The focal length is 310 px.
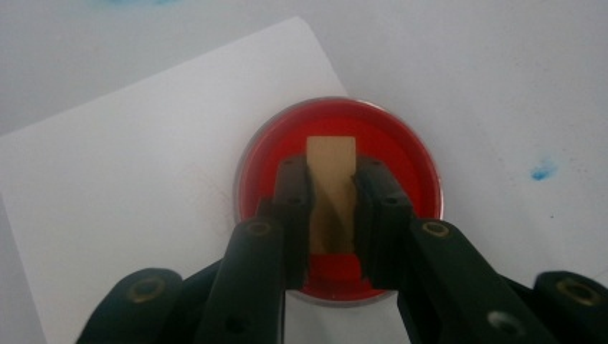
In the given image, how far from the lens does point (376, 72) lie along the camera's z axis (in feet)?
0.470

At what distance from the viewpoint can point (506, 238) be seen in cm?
12.9

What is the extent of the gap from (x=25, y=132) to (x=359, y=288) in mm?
149

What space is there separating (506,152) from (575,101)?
0.045 metres

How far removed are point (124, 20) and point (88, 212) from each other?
3.52 inches

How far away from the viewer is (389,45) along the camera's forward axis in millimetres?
147

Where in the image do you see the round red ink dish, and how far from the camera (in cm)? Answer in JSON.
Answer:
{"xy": [402, 151], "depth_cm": 12.2}

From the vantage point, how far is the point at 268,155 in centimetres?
11.8

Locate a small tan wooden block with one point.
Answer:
[330, 178]

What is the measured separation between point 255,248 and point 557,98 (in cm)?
15.9

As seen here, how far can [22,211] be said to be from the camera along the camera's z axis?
122mm

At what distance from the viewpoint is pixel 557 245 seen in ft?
0.423

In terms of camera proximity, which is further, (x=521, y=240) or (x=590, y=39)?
(x=590, y=39)

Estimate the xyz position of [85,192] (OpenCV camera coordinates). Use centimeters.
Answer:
(-8.8, 0.9, 12.5)

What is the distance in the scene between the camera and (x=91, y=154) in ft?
0.422

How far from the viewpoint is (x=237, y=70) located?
0.459ft

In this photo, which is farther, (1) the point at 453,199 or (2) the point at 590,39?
(2) the point at 590,39

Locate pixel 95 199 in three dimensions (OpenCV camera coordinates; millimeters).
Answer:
(-84, 11, 124)

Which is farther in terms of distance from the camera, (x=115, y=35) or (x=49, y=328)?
(x=115, y=35)
